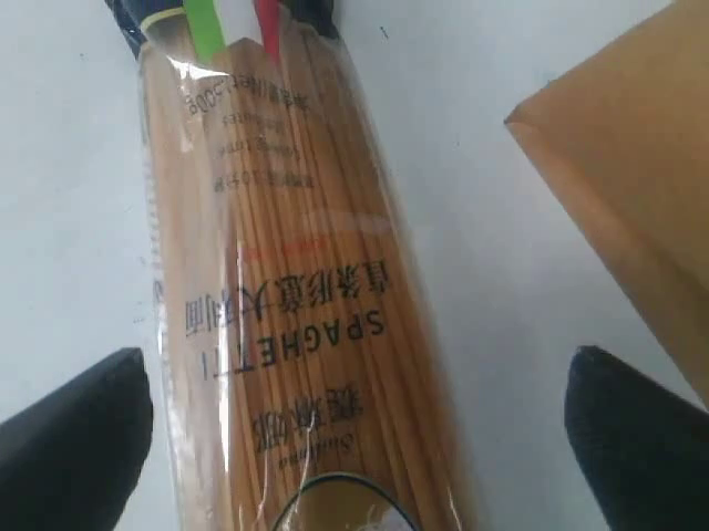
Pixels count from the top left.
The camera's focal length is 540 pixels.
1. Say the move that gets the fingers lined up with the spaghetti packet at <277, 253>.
left 2.5 centimetres, up 1.1 centimetres
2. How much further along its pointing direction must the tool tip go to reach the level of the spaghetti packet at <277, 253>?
about 4.9 centimetres
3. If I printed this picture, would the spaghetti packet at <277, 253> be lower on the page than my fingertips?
no
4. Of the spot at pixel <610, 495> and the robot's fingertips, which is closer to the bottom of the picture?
the spot at pixel <610, 495>
